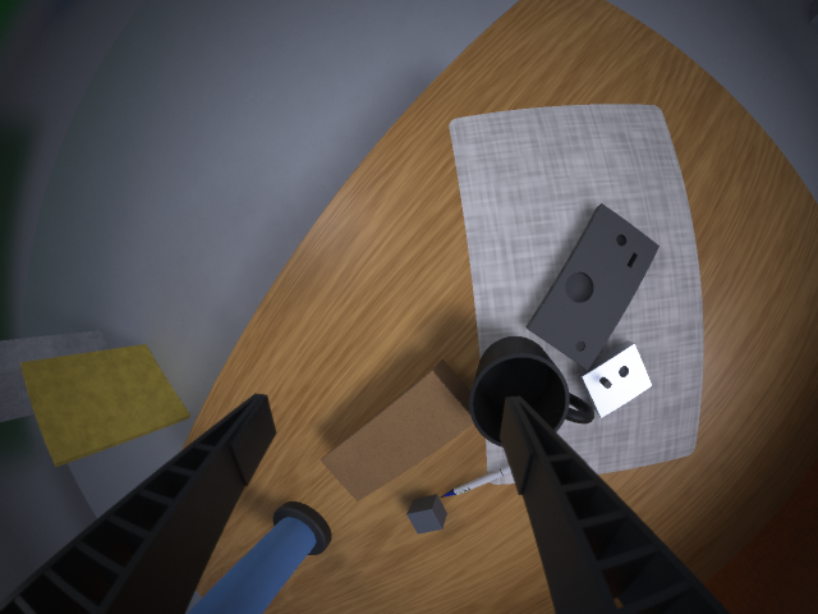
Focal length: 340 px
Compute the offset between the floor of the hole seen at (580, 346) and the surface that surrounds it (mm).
4
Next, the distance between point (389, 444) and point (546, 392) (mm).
158
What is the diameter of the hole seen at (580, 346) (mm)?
10
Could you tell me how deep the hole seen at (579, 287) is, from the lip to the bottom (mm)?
9
